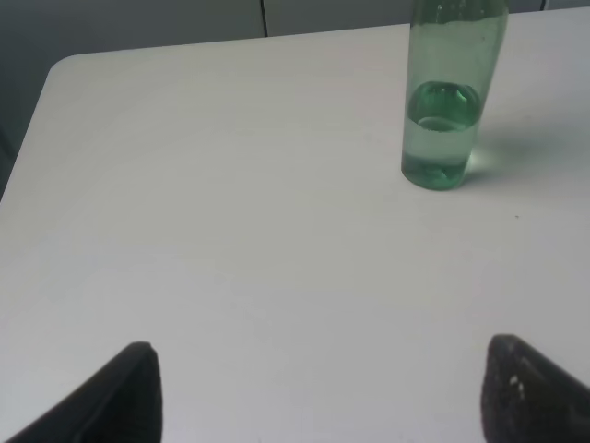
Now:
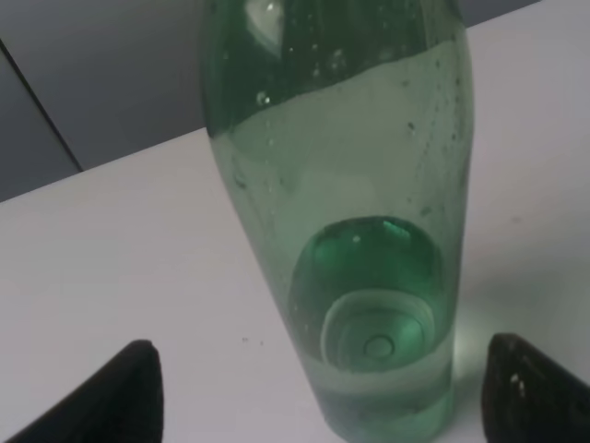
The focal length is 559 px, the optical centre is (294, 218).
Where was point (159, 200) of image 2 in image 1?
[332, 62]
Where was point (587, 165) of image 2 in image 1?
[585, 105]
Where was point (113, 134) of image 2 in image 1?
[296, 18]
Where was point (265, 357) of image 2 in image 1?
[380, 148]
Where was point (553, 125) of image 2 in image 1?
[577, 80]
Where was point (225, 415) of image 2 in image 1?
[355, 165]
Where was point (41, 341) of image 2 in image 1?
[263, 114]
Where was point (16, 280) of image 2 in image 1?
[247, 83]
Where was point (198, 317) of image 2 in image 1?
[347, 124]
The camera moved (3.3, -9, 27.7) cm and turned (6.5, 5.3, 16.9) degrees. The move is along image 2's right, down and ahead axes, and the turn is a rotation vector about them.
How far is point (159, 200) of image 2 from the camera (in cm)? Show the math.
Same point in image 1: (332, 62)
Lens distortion: small
Without the rotation = (332, 62) rotated by (-6.5, -5.3, -16.9) degrees = (244, 131)
Shift in x = 244 - 159 = 85 px
Pixels from centre = 244 - 294 = -50 px
Depth = (focal length * move right - pixels from centre * move ahead) / shift = (559 * 3.3 - (-50) * 27.7) / 85 = (1844.7 - (-1385)) / 85 = 3229.7 / 85 = 38.0 cm
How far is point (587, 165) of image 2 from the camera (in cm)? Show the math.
Same point in image 1: (585, 105)
Lens distortion: small
Without the rotation = (585, 105) rotated by (-6.5, -5.3, -16.9) degrees = (484, 105)
Shift in x = 484 - 587 = -103 px
Pixels from centre = 484 - 294 = 190 px
Depth = (focal length * move right - pixels from centre * move ahead) / shift = (559 * 3.3 - 190 * 27.7) / (-103) = (1844.7 - 5263) / (-103) = -3418.3 / (-103) = 33.2 cm
